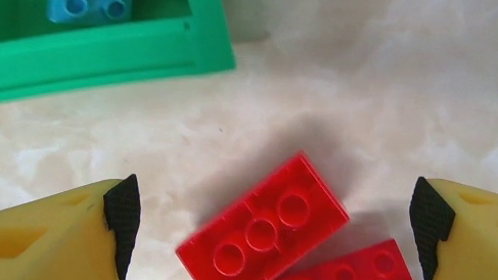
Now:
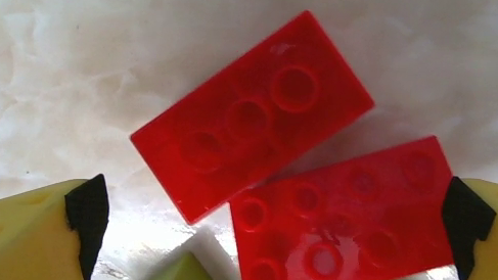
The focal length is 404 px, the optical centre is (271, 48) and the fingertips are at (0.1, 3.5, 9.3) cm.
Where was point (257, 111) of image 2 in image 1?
[267, 227]
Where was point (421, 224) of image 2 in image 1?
out of view
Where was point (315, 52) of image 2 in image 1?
[307, 183]
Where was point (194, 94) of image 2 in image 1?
[223, 216]
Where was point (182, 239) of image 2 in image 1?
out of view
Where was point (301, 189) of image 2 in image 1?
out of view
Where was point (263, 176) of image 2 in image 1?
[272, 276]
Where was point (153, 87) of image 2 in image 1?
[185, 205]
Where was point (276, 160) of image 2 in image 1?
[282, 264]
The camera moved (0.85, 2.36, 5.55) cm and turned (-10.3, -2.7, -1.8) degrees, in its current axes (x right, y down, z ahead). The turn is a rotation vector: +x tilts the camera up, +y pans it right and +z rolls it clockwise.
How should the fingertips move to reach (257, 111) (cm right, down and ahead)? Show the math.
Match in image 1: (267, 227)
Lens distortion: small
Without the rotation = (267, 227) rotated by (10.3, 2.7, 1.8) degrees = (282, 146)
Disparity in y = 146 − 111 = 35 px
Pixels from centre = 146 − 48 = 98 px
Depth = (focal length × move down − pixels from centre × move ahead) / disparity = (404 × 2.36 − 98 × 5.55) / 35 = (953.44 − 543.9) / 35 = 409.54 / 35 = 11.7 cm
Right of the camera = (x − centre x) × depth / focal length = (257 − 271) × 11.7 / 404 = -0.4 cm
Down from the camera = (y − centre y) × depth / focal length = (111 − 48) × 11.7 / 404 = 1.8 cm
From the fingertips = (right, down, depth) − fingertips = (-0.4, 1.8, 11.7) − (0.1, 3.5, 9.3) = (-0.5, -1.7, 2.4) cm
Would closing now pinch that exact spot? no
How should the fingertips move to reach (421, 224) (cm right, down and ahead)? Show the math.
Match in image 1: out of view, so can't triangulate
Depth ≈ 10.6 cm
Right of the camera = (x − centre x) × depth / focal length = (421 − 271) × 10.6 / 404 = 3.9 cm
Down from the camera = (y − centre y) × depth / focal length = (224 − 48) × 10.6 / 404 = 4.6 cm
From the fingertips = (right, down, depth) − fingertips = (3.9, 4.6, 10.6) − (0.1, 3.5, 9.3) = (3.8, 1.1, 1.3) cm
Would closing now pinch that exact spot? maybe
